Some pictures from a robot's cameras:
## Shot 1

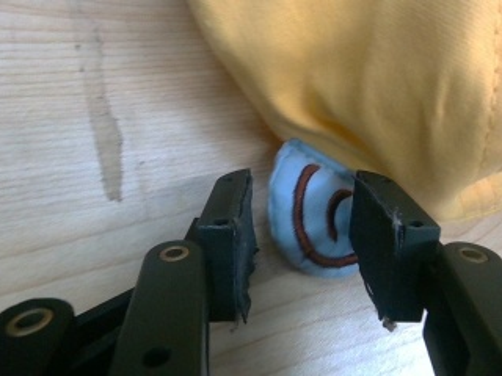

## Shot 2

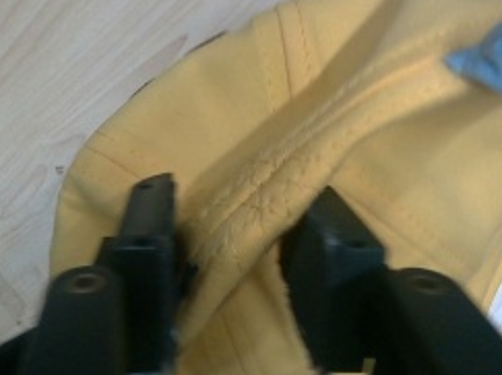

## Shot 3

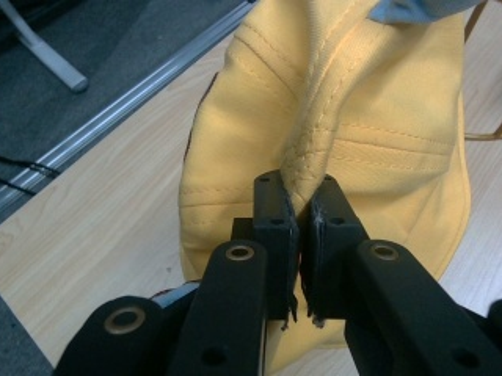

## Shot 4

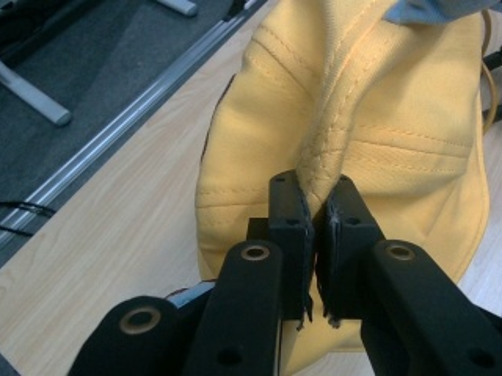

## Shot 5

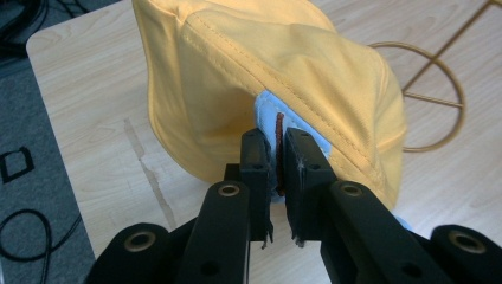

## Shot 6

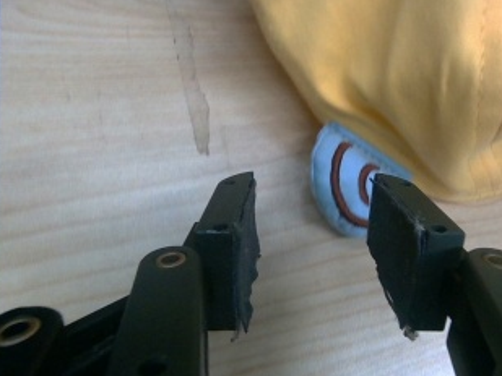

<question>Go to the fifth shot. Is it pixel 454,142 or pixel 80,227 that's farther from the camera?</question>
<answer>Pixel 80,227</answer>
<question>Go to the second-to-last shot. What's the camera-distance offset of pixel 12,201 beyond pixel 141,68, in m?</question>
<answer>0.530 m</answer>
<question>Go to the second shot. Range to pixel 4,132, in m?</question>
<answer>0.223 m</answer>
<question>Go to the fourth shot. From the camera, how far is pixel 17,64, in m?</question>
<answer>1.582 m</answer>
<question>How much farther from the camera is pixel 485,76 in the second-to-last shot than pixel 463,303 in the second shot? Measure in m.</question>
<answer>0.268 m</answer>
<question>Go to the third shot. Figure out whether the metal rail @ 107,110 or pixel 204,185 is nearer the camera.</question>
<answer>Pixel 204,185</answer>
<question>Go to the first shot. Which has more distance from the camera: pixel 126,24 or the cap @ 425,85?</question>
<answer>Pixel 126,24</answer>
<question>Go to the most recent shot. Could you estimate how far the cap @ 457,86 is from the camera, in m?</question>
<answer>0.098 m</answer>
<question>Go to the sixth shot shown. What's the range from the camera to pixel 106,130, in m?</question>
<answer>0.155 m</answer>
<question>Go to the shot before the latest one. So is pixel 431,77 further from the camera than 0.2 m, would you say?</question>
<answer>Yep</answer>
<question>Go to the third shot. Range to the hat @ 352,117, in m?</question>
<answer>0.113 m</answer>
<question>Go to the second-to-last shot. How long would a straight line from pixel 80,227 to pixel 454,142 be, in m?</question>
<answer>1.006 m</answer>
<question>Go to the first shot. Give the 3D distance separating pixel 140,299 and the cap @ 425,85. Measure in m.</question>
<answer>0.085 m</answer>
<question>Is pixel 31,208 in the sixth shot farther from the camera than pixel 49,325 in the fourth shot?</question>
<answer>Nope</answer>
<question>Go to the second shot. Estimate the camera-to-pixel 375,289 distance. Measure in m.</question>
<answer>0.079 m</answer>
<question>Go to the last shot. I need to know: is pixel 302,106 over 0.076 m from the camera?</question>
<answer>Yep</answer>
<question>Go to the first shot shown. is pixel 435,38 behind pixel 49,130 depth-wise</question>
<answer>Nope</answer>
